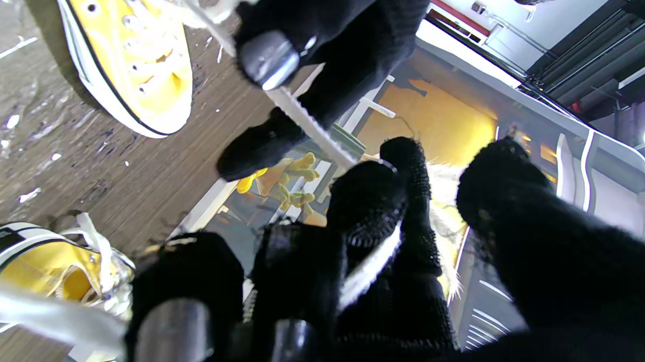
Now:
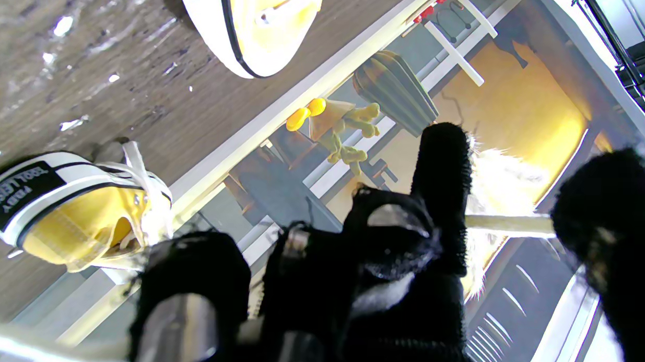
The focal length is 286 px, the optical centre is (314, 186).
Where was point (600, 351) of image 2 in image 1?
hidden
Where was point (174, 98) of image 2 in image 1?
[114, 173]
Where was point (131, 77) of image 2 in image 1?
[70, 155]
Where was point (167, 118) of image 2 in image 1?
[113, 191]
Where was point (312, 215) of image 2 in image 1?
hidden
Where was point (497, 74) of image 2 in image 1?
[405, 106]
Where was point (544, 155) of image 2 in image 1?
[470, 156]
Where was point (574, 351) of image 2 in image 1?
hidden
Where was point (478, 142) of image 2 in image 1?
hidden
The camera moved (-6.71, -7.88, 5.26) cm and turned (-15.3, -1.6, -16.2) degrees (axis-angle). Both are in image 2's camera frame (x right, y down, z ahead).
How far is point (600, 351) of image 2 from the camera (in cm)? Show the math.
In image 1: hidden, so can't triangulate
Depth by eye ≈ 64.4 cm
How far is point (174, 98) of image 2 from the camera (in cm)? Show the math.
In image 1: (114, 173)
Lens distortion: small
With the camera's turn undone = (114, 173) rotated by (15.3, 1.6, 16.2) degrees = (134, 37)
Shift in y = 37 - 98 = -61 px
Pixels from centre = 37 - 186 = -149 px
Depth = (focal length · move down - pixels from centre · move ahead) / shift = (286 · (-7.88) - (-149) · 5.26) / (-61) = (-2253.68 - (-783.74)) / (-61) = -1469.94 / (-61) = 24.1 cm
